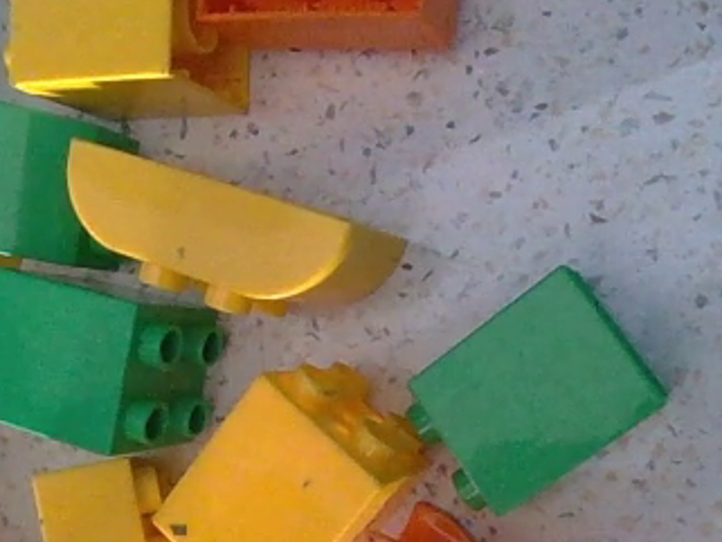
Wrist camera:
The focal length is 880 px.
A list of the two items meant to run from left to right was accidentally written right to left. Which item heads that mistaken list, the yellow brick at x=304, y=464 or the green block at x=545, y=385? the green block
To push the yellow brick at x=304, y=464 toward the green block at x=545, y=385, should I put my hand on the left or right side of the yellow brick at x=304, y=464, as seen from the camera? left
